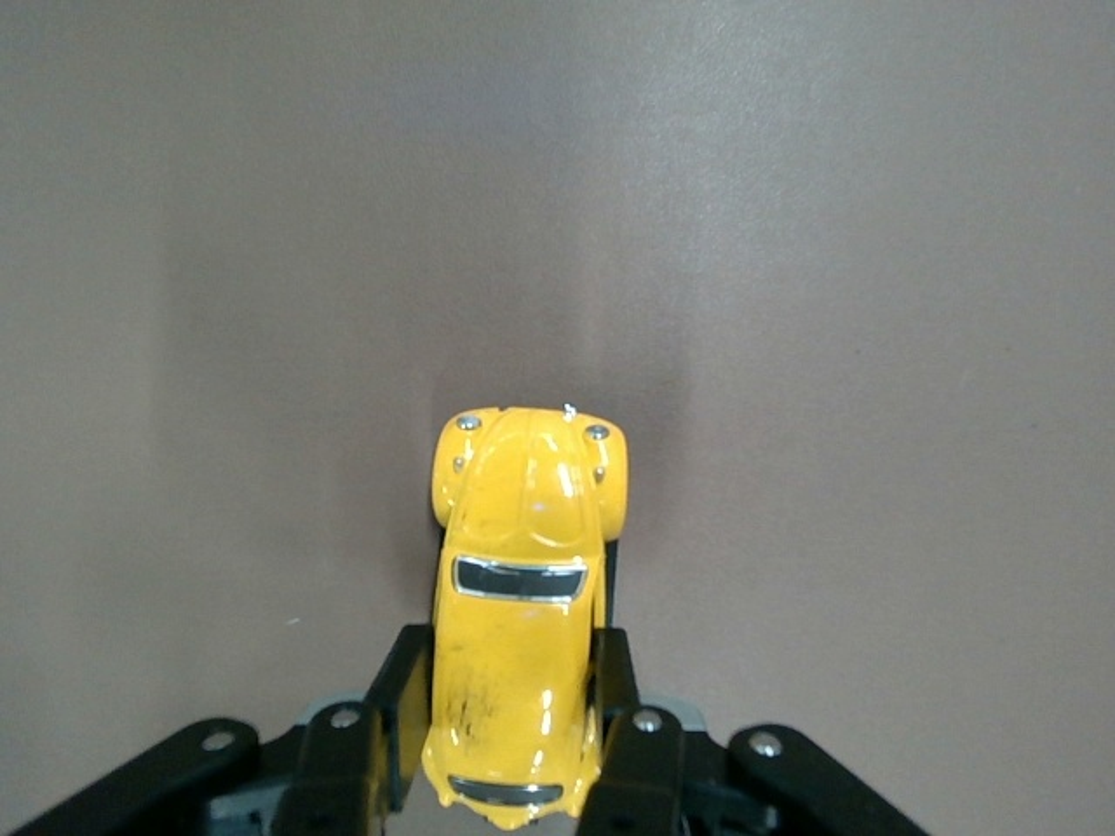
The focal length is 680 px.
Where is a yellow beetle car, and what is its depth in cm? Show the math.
Location: (528, 488)
Opposite edges: (435, 615), (609, 620)
Size in the image = √((609 - 435)² + (620 - 615)²) = 174 px
Actual size ≈ 3.8 cm
Distance = focal length · actual size / size in the image = 680 · 3.8 / 174 = 14.9 cm
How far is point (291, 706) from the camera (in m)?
0.180
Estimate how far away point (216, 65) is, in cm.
17.4
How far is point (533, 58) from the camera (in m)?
0.176
